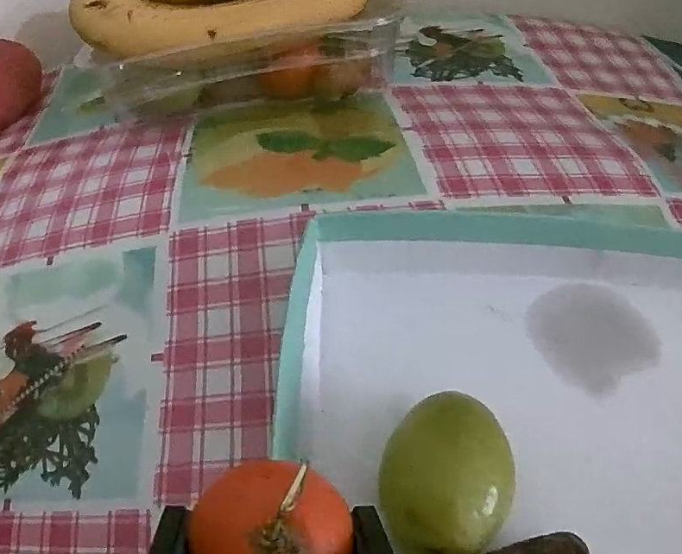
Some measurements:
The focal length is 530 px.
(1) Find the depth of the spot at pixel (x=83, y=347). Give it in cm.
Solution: 20.4 cm
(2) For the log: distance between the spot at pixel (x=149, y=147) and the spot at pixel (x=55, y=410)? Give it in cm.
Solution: 16.8 cm
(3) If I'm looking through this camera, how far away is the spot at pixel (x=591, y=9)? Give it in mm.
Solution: 408 mm
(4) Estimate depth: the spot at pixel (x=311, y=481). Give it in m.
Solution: 0.104 m
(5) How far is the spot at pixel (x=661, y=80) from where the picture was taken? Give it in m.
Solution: 0.355 m
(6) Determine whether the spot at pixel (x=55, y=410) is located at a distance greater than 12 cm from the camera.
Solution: yes
